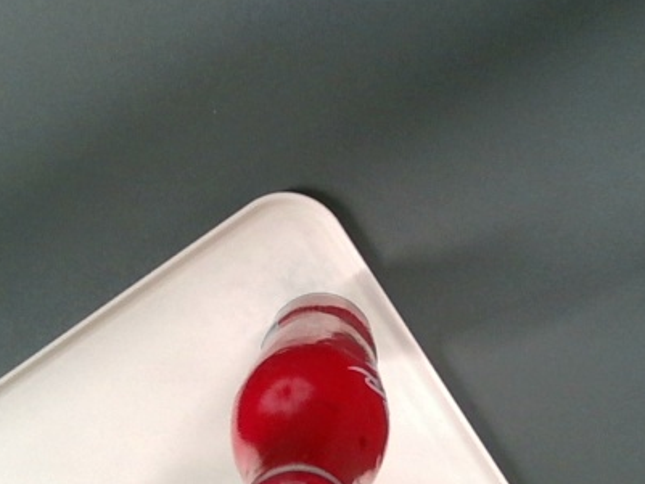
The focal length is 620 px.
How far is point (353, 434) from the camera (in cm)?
17.0
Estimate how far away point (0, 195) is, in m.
0.350
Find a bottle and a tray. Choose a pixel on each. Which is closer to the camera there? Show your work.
Bottle: at (309, 415), depth ≈ 16.8 cm
Tray: at (84, 471), depth ≈ 38.1 cm
Comparison: 16.8 < 38.1
Closer to the camera: bottle
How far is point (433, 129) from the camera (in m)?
0.326
